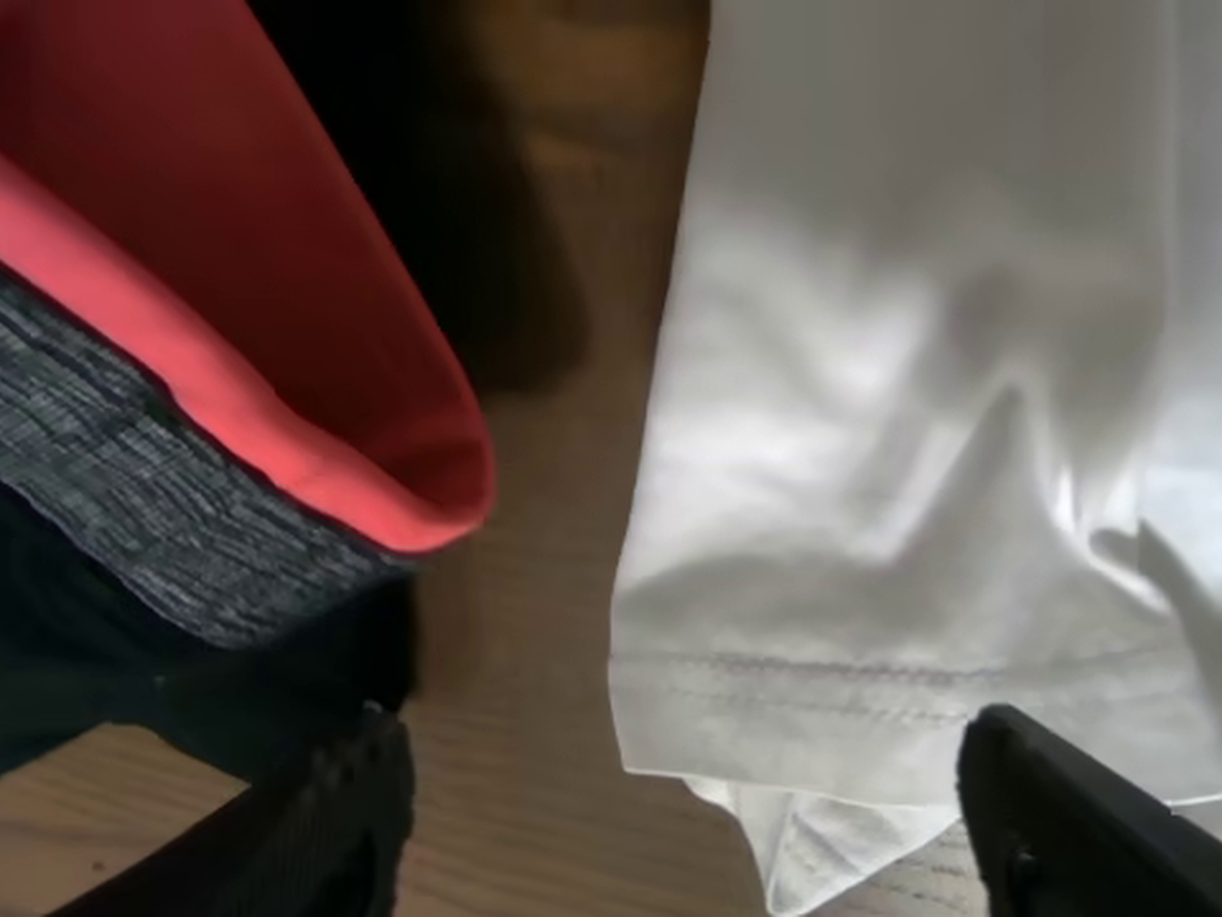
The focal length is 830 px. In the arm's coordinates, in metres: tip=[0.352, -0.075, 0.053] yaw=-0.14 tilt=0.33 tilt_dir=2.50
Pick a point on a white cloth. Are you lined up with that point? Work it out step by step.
White cloth: pixel (889, 569)
Spot straight below the gripper: (780, 552)
Gap right in the picture ≈ 0.019 m
Gap up in the picture ≈ 0.001 m
Picture right, in the arm's axes = (cos(yaw), sin(yaw)) = (cos(-0.14), sin(-0.14)) = (0.990, -0.140)
Picture up, in the arm's axes = (-sin(yaw), cos(yaw)) = (0.140, 0.990)
Move = gap right × picture right + gap up × picture up = 0.019 × (0.990, -0.140) + 0.001 × (0.140, 0.990) = (0.019, -0.002) m
Goal = tip + move = (0.352, -0.075) + (0.019, -0.002) = (0.371, -0.077) m
Distance to move = √(0.019² + (-0.002)²) = 0.019 m
Lined up (within 0.02 m)? 0.019 < 0.02, so yes
